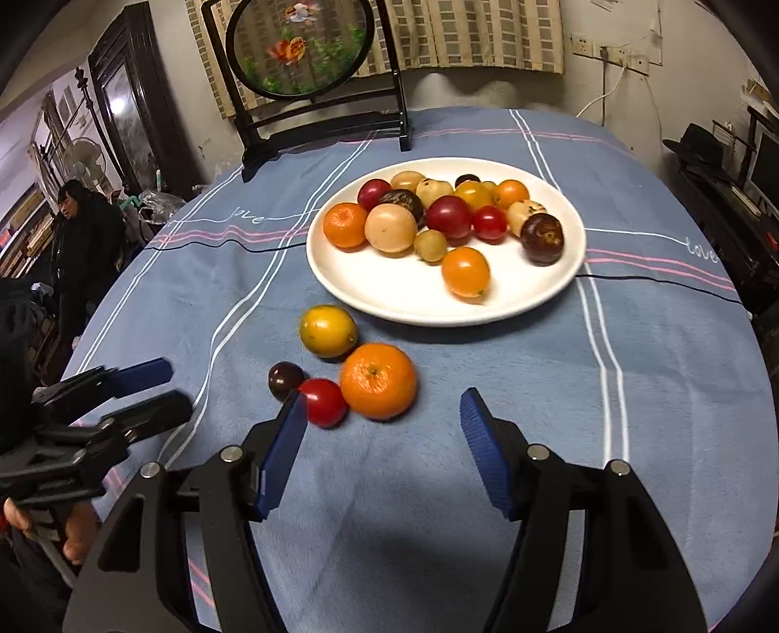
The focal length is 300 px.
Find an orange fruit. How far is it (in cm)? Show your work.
Pixel: (377, 377)
Opposite edges: (345, 362), (413, 400)
Span in the image = √((413 − 345)² + (400 − 362)²) = 78 px
Real span ≈ 4.5 cm
Distance from the camera = focal length × real span / span in the image = 300 × 4.5 / 78 = 17.3 cm
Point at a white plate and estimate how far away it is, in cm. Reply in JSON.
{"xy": [393, 288], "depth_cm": 24.3}
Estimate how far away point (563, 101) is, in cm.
74.6
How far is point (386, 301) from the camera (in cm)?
23.5
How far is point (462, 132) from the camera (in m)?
0.452
